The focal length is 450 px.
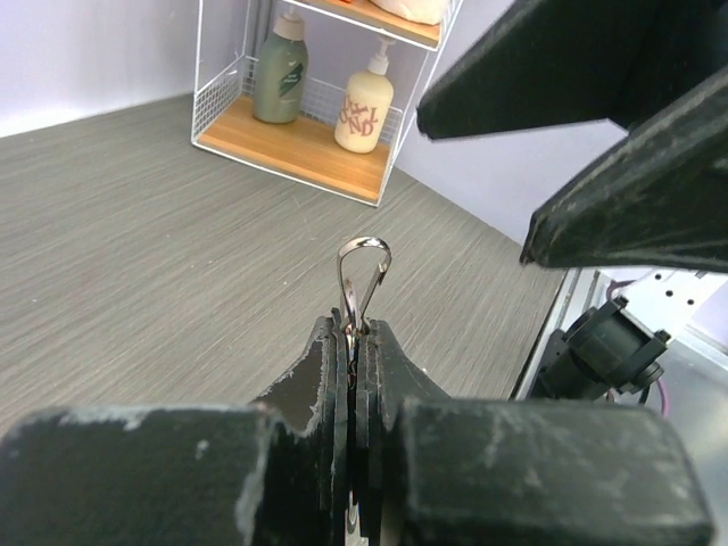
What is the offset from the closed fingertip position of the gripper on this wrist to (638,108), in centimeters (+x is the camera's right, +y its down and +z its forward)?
(9.9, -7.6, 0.4)

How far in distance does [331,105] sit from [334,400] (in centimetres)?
80.6

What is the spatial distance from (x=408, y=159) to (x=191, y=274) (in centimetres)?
48.2

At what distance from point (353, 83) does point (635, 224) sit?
0.702 metres

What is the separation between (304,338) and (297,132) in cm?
43.1

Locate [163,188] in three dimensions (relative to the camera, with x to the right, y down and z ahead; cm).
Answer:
(-26.9, -11.7, 59.3)

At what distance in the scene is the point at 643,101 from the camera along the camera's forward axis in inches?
5.98

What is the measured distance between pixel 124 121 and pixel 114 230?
25.4 centimetres

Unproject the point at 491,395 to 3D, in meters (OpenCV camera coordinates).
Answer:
(0.145, 0.137, 0.510)

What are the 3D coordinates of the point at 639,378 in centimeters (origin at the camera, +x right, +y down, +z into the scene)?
(27.0, 10.1, 43.4)

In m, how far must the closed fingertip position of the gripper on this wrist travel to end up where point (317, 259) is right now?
0.438

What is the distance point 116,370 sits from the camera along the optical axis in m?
0.402

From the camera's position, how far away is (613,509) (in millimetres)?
30

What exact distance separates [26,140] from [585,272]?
0.852m

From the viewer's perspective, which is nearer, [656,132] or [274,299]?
[656,132]

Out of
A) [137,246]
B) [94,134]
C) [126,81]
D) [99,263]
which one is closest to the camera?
[99,263]

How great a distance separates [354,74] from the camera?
72.7cm

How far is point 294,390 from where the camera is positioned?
8.5 centimetres

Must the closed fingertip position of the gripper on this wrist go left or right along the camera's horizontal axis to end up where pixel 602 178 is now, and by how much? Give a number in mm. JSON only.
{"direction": "right", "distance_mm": 50}

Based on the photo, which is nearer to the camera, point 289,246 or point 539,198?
point 289,246

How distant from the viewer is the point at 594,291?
0.718 meters

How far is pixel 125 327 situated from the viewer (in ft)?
1.428

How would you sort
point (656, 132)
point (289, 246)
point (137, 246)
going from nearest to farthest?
point (656, 132) → point (137, 246) → point (289, 246)

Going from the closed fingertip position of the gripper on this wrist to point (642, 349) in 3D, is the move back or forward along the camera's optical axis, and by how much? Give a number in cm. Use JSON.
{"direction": "forward", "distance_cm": 27.4}

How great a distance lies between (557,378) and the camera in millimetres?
509

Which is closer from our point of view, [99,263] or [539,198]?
[99,263]

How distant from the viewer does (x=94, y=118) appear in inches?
25.93
